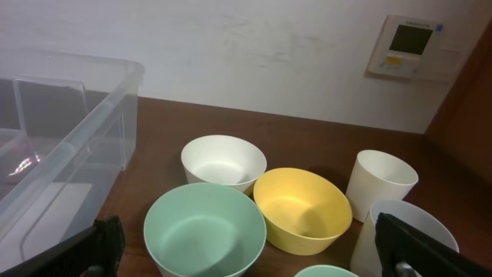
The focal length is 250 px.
<question>How far apart sideways are the gripper tips and the container at pixel column 303, row 204, and in what direction? [centimeters] Roughly is fine.</question>
<answer>It's 8cm right.</answer>
<question>Left or right: which way must the jaws travel to line up with the bowl at pixel column 205, row 228?</question>
<answer>Left.</answer>
<question>Is the gripper going to be short of the bowl at pixel column 205, row 228 even after moving 30cm in the direction it points?</question>
<answer>No.</answer>
